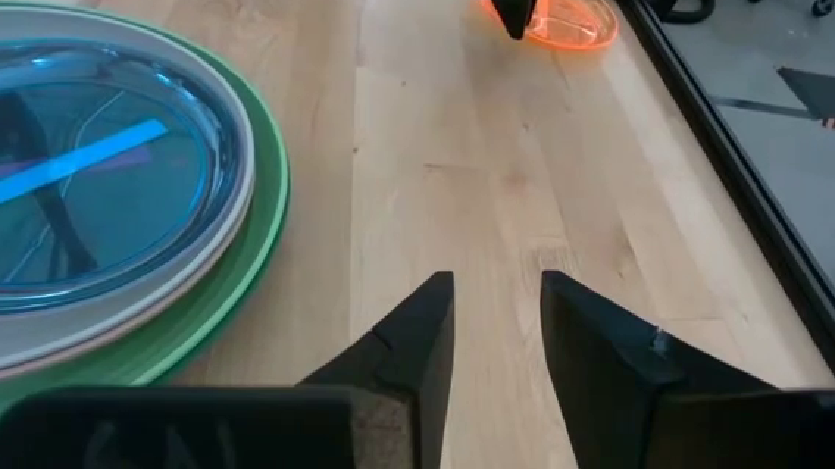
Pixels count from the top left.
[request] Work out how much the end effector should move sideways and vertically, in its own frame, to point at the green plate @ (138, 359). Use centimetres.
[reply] left: 12.3, down: 5.5
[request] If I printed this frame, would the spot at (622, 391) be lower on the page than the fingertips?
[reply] yes
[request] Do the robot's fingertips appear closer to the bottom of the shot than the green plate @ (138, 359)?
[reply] no
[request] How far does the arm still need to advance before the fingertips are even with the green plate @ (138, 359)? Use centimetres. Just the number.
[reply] 4.4
